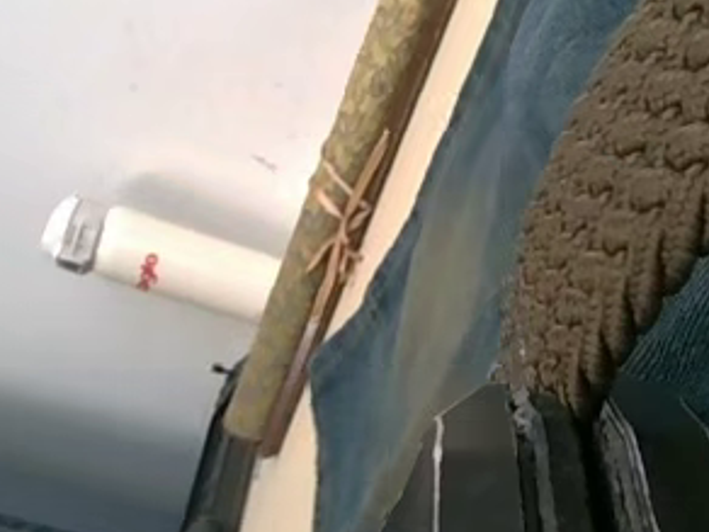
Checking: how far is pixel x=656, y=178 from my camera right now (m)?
0.076 m.
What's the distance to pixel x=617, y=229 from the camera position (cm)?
7.9 cm.
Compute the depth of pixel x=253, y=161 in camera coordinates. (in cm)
85.2 cm.
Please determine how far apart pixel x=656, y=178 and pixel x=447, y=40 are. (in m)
0.532 m.
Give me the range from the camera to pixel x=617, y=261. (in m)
0.078 m.
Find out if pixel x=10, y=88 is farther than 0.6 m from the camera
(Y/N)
Y.
